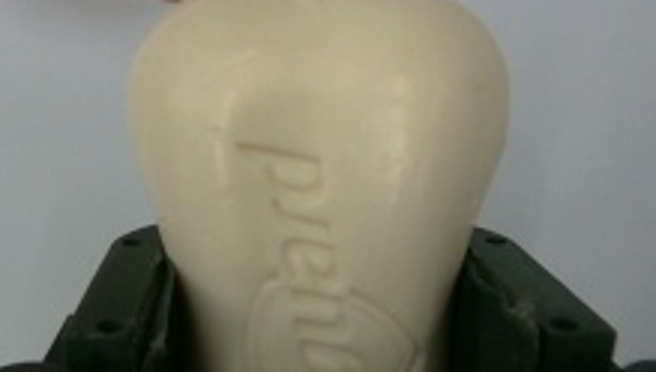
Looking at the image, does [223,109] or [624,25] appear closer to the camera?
[223,109]

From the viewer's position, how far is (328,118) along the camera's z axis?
0.077 meters

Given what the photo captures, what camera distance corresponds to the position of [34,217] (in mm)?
183

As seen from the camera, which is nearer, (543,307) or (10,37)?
(543,307)

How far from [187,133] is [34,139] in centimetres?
12.7

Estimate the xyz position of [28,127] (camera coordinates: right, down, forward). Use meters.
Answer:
(-0.089, -0.017, 0.186)

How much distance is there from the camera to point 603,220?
172 mm

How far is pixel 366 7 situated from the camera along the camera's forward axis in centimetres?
8.3

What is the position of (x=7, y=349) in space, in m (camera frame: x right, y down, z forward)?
(-0.095, 0.048, 0.179)

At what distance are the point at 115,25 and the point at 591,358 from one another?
0.159 metres

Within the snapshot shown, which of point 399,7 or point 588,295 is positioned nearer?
point 399,7

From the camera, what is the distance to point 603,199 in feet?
0.565

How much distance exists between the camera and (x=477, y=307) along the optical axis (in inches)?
3.38

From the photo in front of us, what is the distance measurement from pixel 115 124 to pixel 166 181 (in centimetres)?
11.0

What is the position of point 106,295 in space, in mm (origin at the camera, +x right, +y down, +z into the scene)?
(-28, 14, 77)

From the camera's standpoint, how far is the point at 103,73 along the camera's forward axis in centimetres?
18.5

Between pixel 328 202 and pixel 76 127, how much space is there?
0.430ft

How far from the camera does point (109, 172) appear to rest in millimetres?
182

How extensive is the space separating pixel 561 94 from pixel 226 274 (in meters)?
0.124

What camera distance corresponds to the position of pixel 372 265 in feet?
0.261
